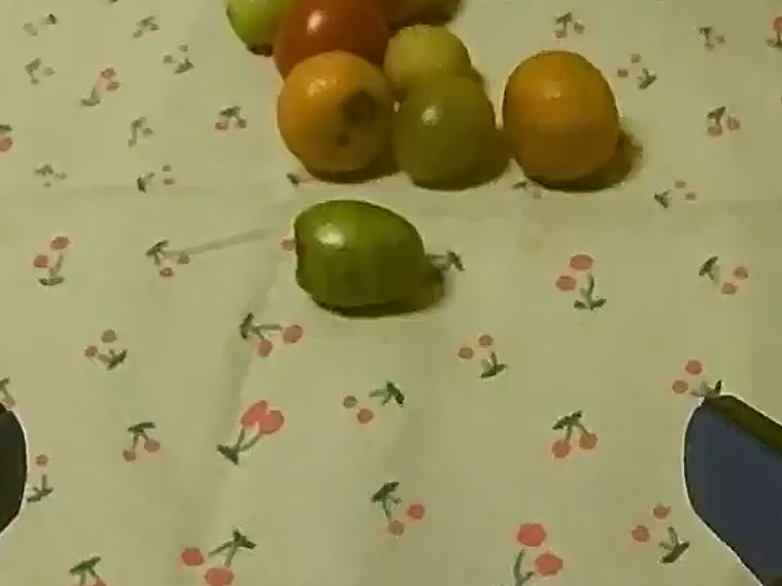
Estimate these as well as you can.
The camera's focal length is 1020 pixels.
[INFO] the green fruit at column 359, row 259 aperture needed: 0.032 m.
